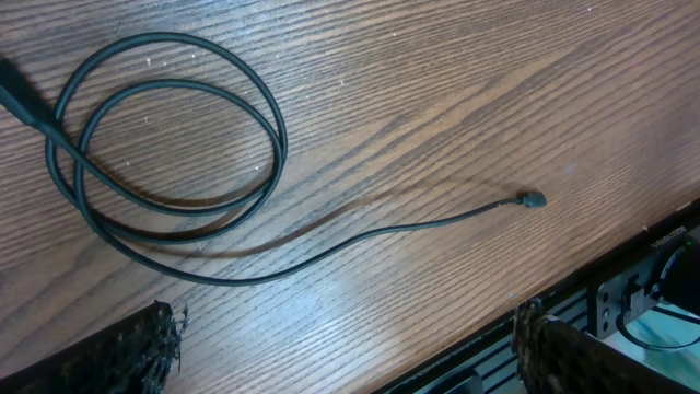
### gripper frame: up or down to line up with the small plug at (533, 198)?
Down.

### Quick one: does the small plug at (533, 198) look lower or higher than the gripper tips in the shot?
Higher.

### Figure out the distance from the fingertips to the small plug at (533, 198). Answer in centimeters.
Approx. 23.5 centimeters.

